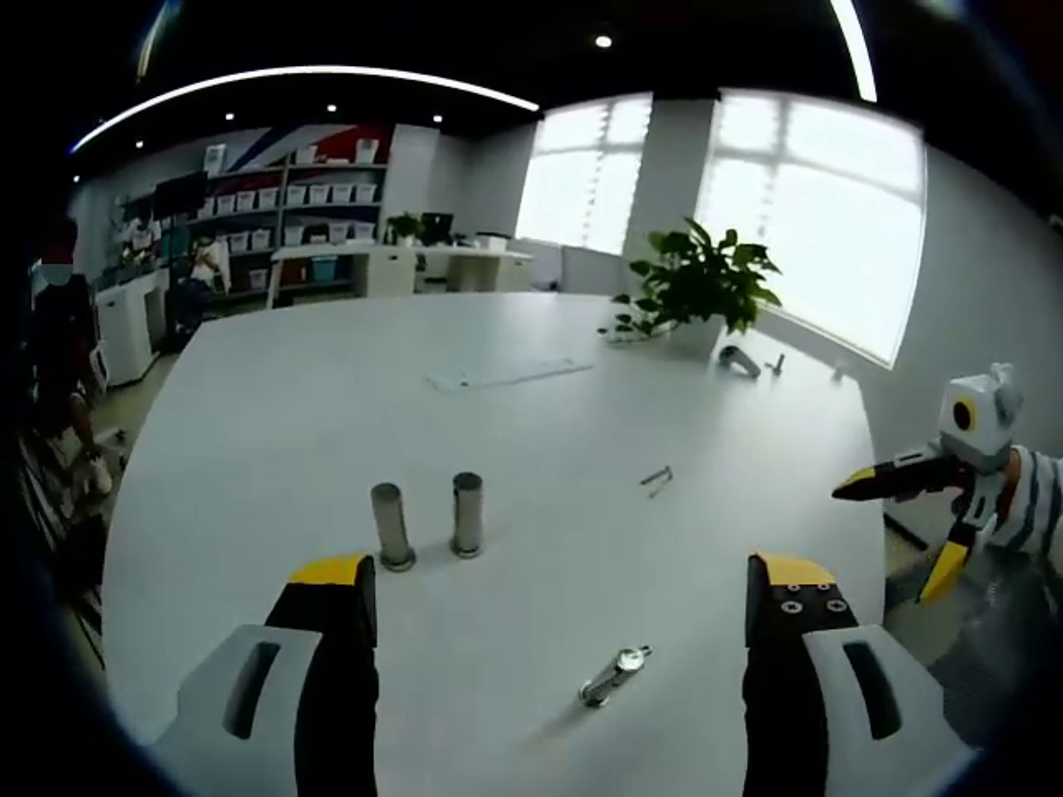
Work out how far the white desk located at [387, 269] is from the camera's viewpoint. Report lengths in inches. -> 93.4
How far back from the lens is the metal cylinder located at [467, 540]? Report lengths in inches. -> 8.9
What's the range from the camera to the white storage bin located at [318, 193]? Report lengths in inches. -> 125.2
